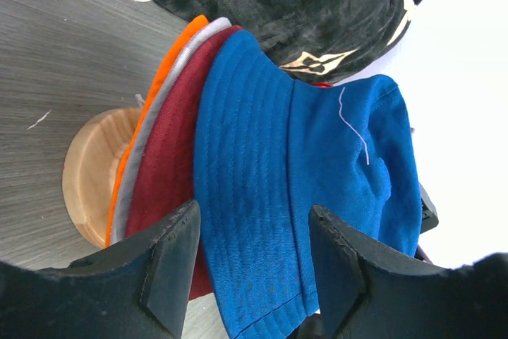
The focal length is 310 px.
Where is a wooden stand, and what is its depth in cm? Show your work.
Location: (102, 139)
Edges: (77, 229), (109, 110)
Apparent size = √((109 - 77)² + (229 - 110)²) = 123 px
Physical size ≈ 11.3 cm
Distance from the camera = focal length · physical size / apparent size = 310 · 11.3 / 123 = 28.5 cm
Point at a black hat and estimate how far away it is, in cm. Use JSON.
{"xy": [322, 38], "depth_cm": 47.3}
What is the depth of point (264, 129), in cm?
17.5
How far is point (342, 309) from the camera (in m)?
0.09
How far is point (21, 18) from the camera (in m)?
0.24
